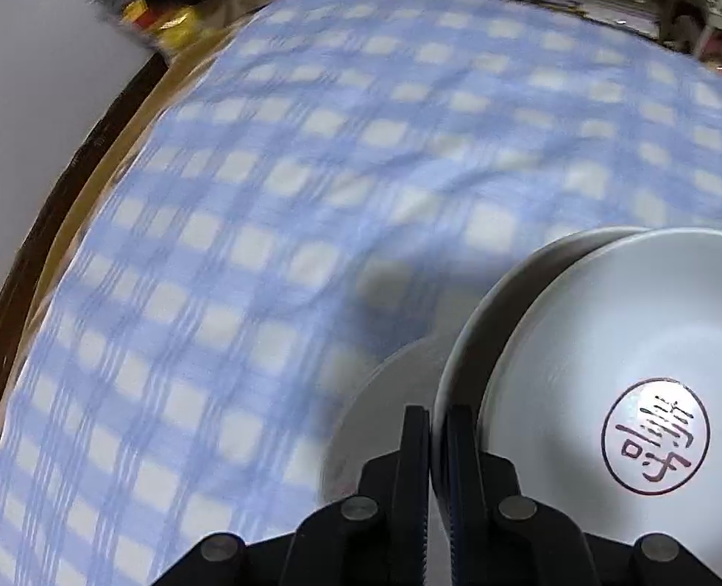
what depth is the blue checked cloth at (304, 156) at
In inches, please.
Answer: I'd estimate 13 inches.
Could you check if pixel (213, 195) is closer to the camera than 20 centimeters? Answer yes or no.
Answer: No.
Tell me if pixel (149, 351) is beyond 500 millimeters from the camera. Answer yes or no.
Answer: No.
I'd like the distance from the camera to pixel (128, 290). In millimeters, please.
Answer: I'd say 319 millimeters.
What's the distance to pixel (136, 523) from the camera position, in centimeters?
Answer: 25 centimeters, roughly.
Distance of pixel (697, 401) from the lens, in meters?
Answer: It's 0.11 meters away.
